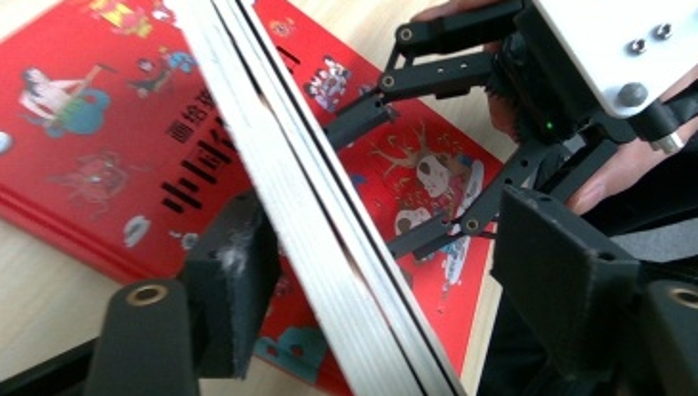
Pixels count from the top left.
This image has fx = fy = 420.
how far away is the spot at [371, 71] from the spot at [50, 157]
Measure in centimetres.
Around 17.0 cm
Estimate how far the spot at [391, 125] lies from the spot at [637, 29] in the physical scene. Measure in centimetres.
Around 13.9 cm
What depth does the camera see the spot at [637, 29] at? Measure in centimetres.
Around 11.6 cm
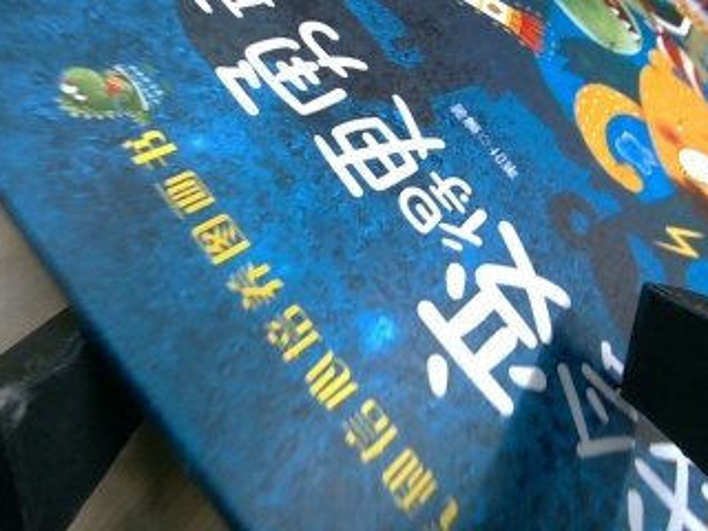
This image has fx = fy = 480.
how far away is the spot at [306, 105] from the spot at [29, 105]
Measure in centimetres.
Around 4.4 cm
Estimate how far the spot at [625, 456] lies from the spot at [501, 381] in the physical scene. Measure in centimetres.
Around 2.6 cm
What depth does the camera see the spot at [625, 456] at? Measure in centimetres.
Around 8.1 cm
